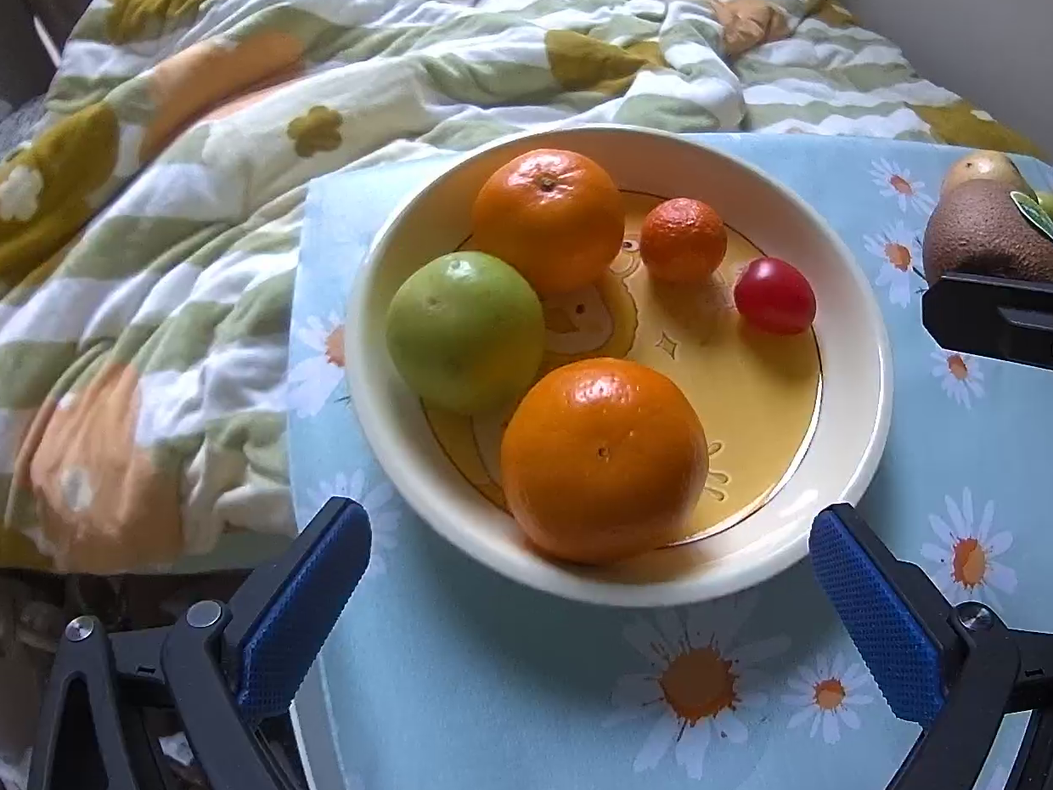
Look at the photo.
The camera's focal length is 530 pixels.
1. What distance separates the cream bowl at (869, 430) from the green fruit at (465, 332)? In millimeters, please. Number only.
137
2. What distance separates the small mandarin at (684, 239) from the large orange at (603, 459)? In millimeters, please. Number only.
104
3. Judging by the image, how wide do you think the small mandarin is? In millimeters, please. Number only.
35
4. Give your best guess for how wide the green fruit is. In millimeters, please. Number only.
51
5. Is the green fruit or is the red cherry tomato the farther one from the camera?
red cherry tomato
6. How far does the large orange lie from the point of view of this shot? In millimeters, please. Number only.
126
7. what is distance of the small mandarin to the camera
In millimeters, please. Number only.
196
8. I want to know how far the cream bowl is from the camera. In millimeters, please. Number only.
162
